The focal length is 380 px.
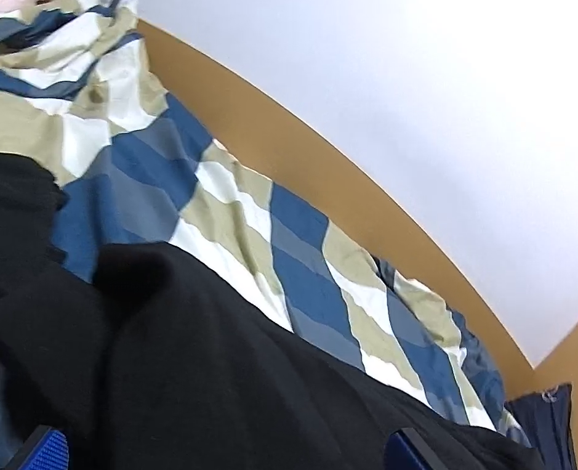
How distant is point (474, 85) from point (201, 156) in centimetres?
79.5

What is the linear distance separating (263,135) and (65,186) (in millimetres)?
700

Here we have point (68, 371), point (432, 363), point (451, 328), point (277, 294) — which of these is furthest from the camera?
point (451, 328)

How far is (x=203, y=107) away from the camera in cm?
94.2

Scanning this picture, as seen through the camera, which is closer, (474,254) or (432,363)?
(432,363)

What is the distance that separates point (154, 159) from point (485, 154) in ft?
2.99

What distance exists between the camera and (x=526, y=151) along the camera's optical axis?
0.99 meters

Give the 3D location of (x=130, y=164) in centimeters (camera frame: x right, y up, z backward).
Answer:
(-20.5, 10.2, -47.1)

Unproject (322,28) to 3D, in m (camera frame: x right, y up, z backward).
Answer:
(0.111, 0.562, -0.914)

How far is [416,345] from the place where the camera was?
787mm

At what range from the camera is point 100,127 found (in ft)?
1.38

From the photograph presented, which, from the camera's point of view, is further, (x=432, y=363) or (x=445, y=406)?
(x=432, y=363)

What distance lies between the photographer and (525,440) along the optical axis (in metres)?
0.67

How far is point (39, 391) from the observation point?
102 mm

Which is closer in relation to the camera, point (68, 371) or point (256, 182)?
point (68, 371)

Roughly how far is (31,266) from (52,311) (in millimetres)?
63

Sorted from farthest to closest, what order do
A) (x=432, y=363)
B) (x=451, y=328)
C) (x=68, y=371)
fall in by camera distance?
(x=451, y=328)
(x=432, y=363)
(x=68, y=371)

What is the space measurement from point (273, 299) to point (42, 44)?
467mm

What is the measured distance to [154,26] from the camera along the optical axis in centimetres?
88.9

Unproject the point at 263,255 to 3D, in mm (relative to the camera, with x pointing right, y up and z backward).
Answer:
(-38, -31, -576)

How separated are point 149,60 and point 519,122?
1060mm

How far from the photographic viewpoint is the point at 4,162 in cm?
19.4

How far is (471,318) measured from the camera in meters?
1.10
